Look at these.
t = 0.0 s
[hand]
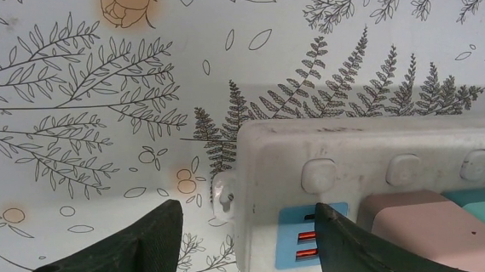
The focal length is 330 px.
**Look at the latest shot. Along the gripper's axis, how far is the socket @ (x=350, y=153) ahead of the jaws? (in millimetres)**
15mm

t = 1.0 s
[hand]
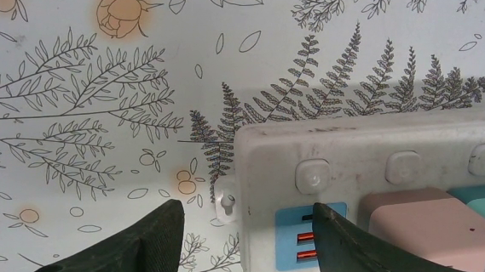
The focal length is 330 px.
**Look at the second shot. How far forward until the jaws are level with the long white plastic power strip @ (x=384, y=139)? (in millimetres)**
20mm

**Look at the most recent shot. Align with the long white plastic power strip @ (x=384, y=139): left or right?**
right

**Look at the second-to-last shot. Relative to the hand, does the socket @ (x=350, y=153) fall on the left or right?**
right

